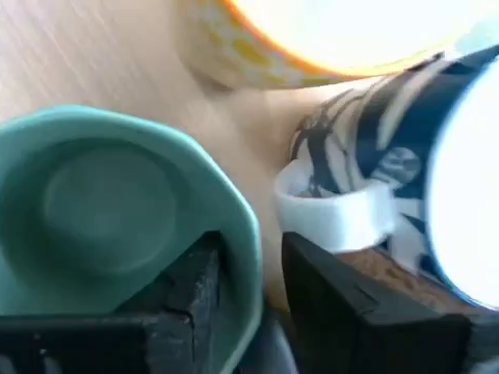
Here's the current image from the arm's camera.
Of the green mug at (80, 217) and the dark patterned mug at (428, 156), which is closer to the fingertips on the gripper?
The dark patterned mug
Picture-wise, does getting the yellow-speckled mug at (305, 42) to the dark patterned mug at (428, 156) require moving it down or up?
Down
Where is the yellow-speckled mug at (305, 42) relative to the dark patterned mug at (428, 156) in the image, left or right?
Left
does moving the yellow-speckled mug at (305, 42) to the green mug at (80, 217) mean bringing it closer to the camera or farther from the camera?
Farther
